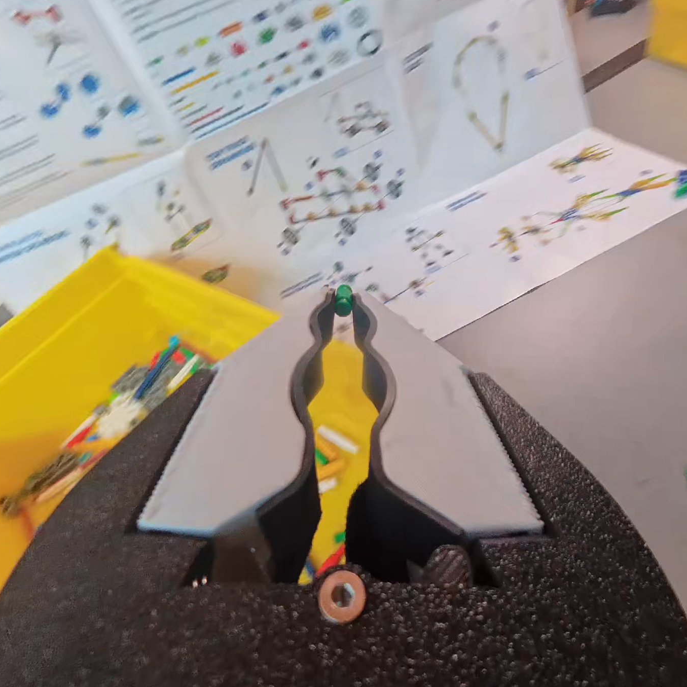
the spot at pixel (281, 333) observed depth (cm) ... 10.9
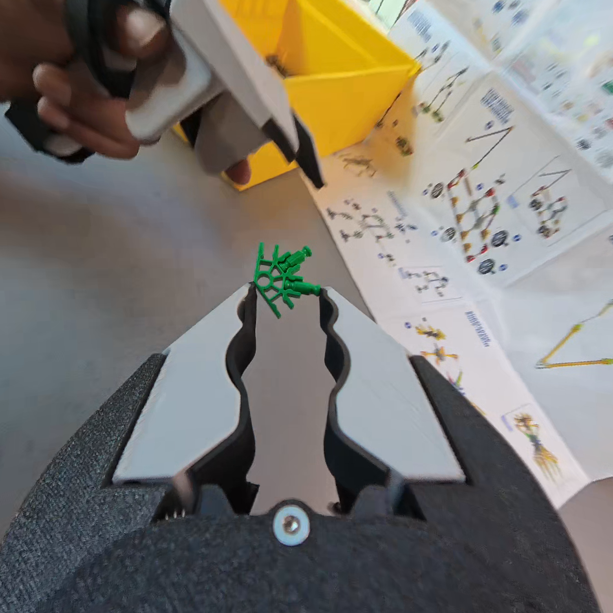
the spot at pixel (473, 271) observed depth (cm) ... 37.0
